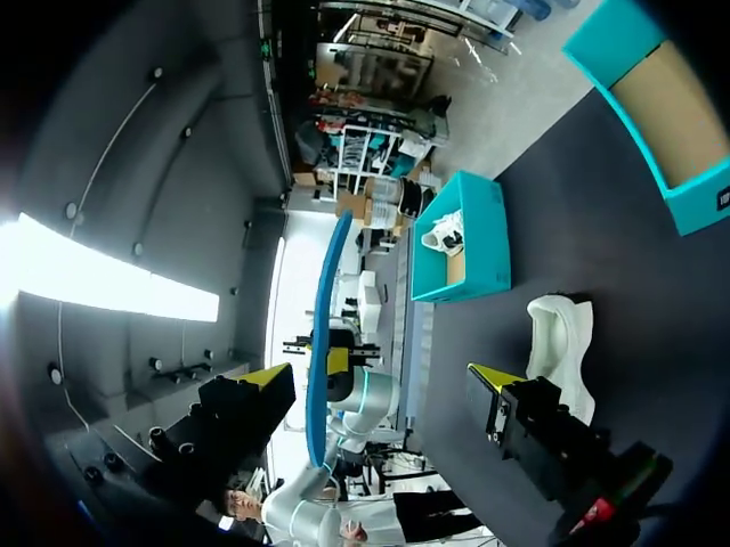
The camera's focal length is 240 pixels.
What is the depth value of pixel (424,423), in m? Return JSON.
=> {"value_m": 0.887}
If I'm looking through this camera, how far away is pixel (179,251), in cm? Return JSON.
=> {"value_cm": 236.2}
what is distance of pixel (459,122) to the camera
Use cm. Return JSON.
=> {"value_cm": 238.6}
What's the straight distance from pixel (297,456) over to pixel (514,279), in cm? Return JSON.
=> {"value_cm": 559.7}
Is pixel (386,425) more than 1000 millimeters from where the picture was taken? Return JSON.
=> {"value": true}
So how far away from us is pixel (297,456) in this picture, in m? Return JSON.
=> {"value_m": 3.961}
